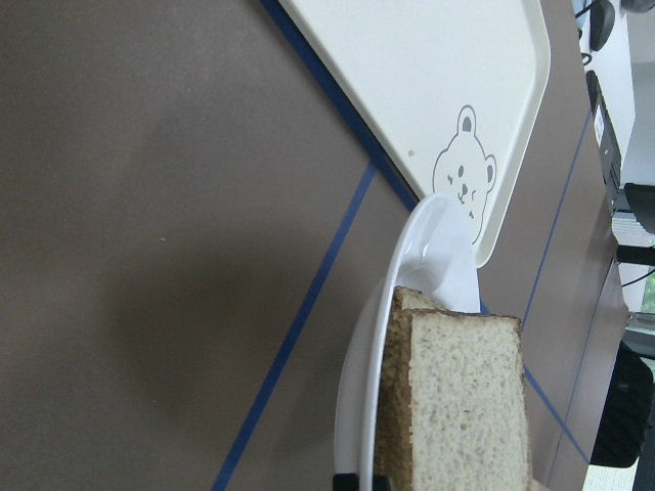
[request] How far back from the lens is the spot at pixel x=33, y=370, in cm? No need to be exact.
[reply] 18 cm
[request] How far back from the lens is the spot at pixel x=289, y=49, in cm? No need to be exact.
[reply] 25 cm
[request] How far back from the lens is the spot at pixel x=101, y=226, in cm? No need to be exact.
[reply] 19 cm
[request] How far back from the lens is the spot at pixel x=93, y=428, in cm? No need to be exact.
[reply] 20 cm
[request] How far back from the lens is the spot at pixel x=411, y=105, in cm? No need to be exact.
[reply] 34 cm
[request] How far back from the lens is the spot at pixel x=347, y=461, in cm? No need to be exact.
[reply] 16 cm
